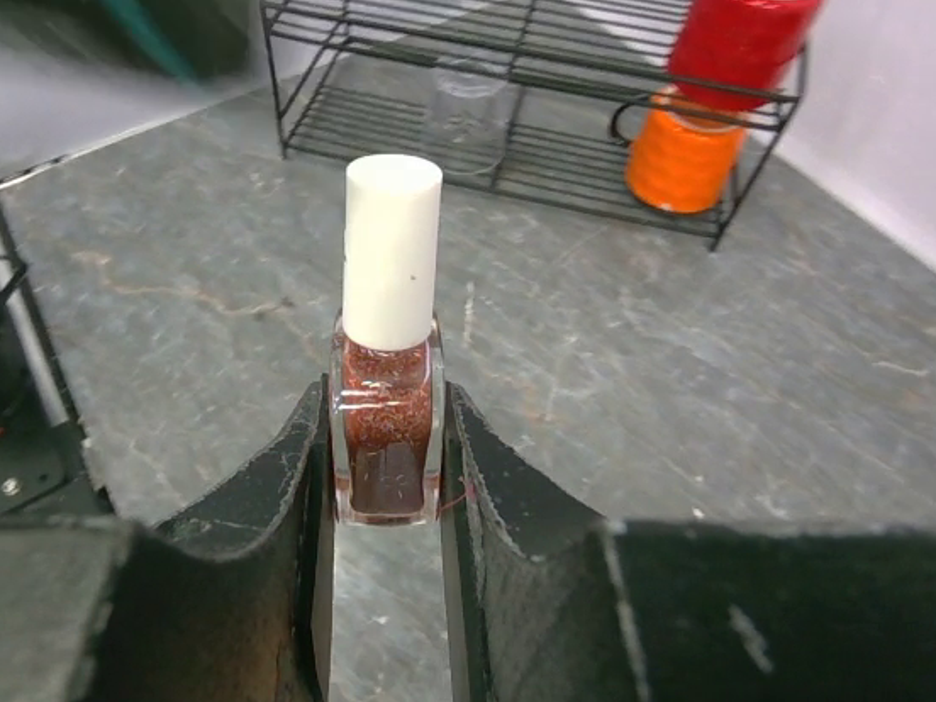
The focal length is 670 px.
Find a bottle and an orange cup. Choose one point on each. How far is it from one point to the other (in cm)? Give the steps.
Bottle: at (387, 373), depth ≈ 11.2 cm
Orange cup: at (684, 153), depth ≈ 56.3 cm
Gap across the image ≈ 28.3 cm
Depth gap = 56.3 − 11.2 = 45.1 cm
Total distance = √(gap across the image² + depth gap²) = √(28.3² + 45.1²) = 53.2 cm
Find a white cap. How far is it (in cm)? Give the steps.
Pixel: (394, 190)
Opposite edges: (389, 350), (394, 155)
Size in pixels = √((394 − 389)² + (350 − 155)²) = 195 px
True size ≈ 3.2 cm
Distance from the camera = focal length × true size ÷ size in pixels = 670 × 3.2 ÷ 195 = 11.0 cm
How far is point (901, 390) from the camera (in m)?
0.522
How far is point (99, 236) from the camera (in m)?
0.610
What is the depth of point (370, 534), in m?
0.456
